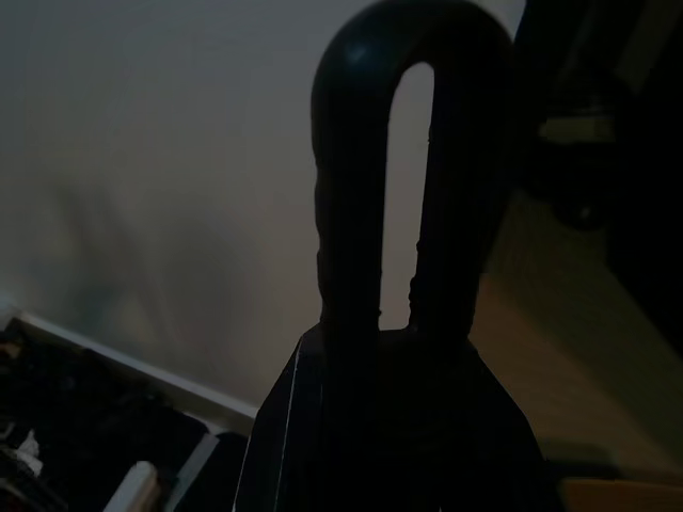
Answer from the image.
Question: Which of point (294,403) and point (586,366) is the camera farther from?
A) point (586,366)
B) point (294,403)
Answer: A)

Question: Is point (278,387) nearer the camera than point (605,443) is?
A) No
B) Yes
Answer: B)

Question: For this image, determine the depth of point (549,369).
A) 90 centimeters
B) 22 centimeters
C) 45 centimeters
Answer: A)

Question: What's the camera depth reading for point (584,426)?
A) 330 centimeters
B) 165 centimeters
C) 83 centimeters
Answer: C)

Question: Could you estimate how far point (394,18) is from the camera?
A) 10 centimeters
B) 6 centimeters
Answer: B)

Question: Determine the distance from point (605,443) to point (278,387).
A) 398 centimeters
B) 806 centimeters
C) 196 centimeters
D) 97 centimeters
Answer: D)

